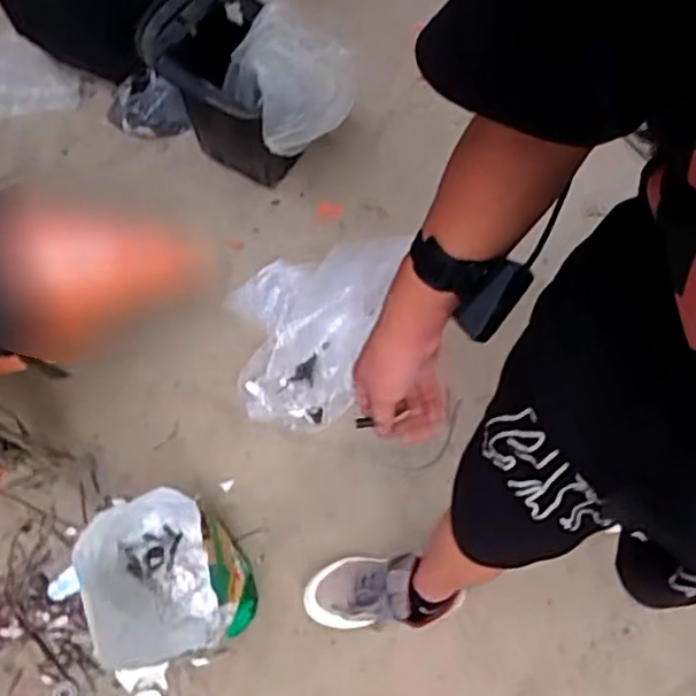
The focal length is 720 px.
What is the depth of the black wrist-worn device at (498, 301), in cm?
58.0
